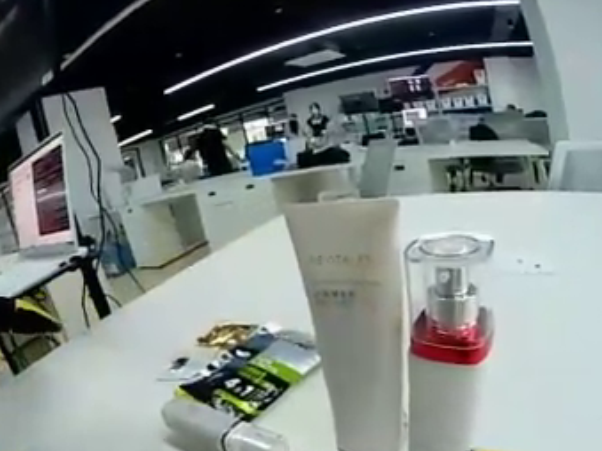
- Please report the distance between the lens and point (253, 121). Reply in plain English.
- The camera is 592.9 centimetres from point (253, 121).
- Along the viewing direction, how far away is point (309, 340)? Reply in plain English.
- Roughly 42.1 centimetres.
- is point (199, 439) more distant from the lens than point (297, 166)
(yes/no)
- No.
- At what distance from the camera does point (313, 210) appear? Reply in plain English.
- It's about 18.3 centimetres away.
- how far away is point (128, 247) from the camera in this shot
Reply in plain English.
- The camera is 378.9 centimetres from point (128, 247).
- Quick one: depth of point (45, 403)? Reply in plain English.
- Depth: 36.2 centimetres.
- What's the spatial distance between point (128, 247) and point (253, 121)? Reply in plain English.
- Just about 308.3 centimetres.
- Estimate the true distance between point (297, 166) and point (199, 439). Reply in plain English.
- Roughly 284.6 centimetres.
